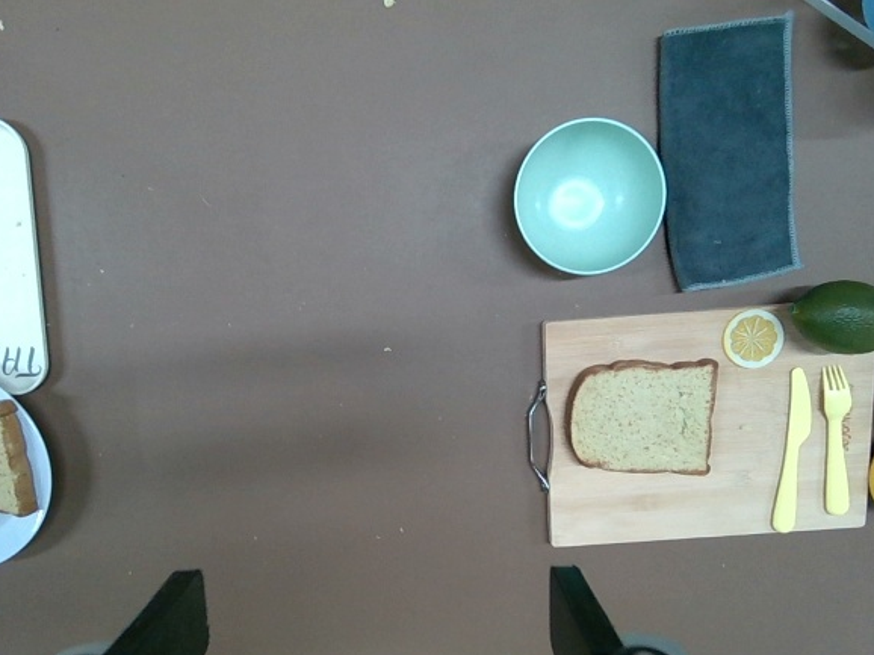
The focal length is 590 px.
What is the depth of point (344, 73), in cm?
54.2
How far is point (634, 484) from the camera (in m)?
0.60
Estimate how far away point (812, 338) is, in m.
0.54
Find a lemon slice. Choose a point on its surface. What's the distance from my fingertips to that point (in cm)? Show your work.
Where the fingertips would meet: at (379, 577), depth ≈ 16.4 cm
Lemon slice: at (755, 332), depth ≈ 57.1 cm
Forward = object depth - fingertip depth = 57.1 - 16.4 = 40.7 cm
Right of the fingertips ≈ 34.2 cm
Down from the fingertips ≈ -9.1 cm
Straight-line distance = √(forward² + right² + down²) = √(40.7² + 34.2² + (-9.1)²) = 53.9 cm
